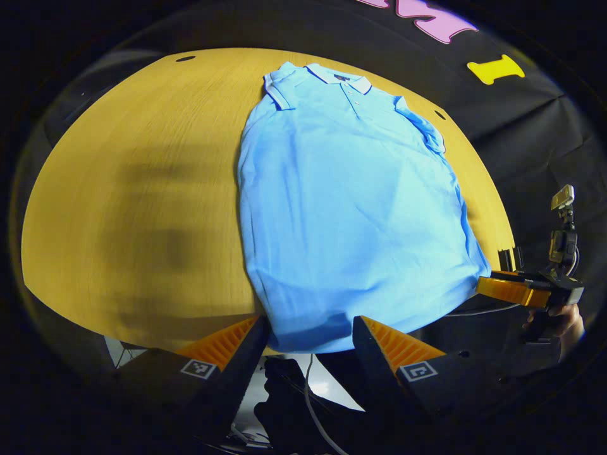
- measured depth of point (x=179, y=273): 131 mm
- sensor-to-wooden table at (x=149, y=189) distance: 142 mm
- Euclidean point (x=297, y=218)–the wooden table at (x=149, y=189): 141 mm
